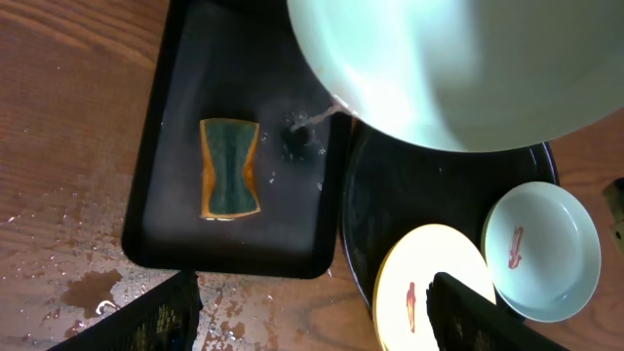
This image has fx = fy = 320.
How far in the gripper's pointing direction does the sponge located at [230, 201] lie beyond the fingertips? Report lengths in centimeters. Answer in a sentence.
To be level with the sponge located at [230, 201], the gripper must still advance 18.0cm.

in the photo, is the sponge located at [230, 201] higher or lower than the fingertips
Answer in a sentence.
The sponge located at [230, 201] is higher in the photo.

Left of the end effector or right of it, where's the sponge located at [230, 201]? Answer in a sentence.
Horizontally, the sponge located at [230, 201] is offset from the gripper to the left.

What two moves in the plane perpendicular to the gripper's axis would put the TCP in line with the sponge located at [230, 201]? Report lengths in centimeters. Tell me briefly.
Move the gripper 7.6cm to the left and 7.6cm down.

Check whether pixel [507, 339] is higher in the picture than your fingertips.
No.

